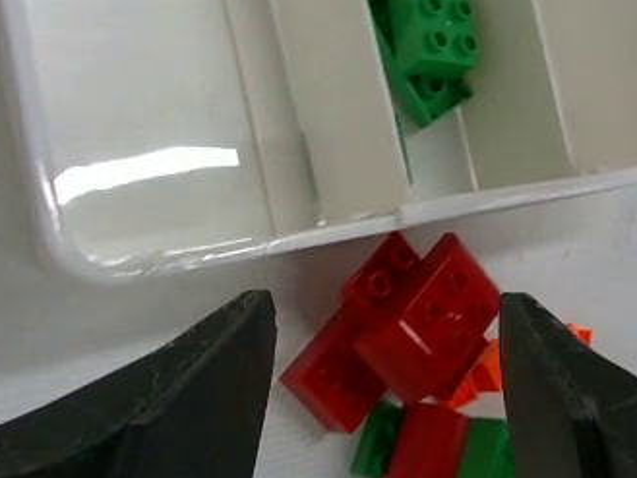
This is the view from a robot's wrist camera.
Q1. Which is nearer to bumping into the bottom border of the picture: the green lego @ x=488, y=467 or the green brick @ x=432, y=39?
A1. the green lego

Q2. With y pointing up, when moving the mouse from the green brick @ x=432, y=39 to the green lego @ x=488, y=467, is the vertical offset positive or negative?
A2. negative

